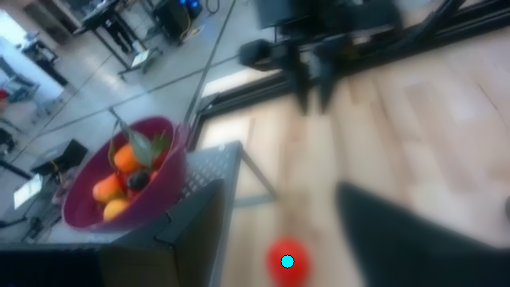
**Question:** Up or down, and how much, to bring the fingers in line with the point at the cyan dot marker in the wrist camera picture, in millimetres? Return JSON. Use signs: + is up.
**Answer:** {"up_mm": -181}

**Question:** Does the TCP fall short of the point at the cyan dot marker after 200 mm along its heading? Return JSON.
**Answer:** {"answer": false}

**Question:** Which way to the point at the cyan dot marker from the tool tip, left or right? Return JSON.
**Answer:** {"answer": "right"}

